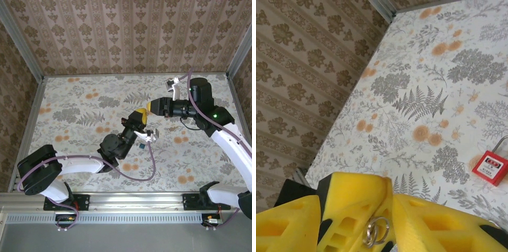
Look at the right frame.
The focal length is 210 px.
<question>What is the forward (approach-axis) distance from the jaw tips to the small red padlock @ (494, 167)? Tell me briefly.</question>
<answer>Roughly 19.7 cm ahead of the tips.</answer>
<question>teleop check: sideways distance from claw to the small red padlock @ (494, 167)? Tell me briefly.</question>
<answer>Probably 22.7 cm to the right.</answer>
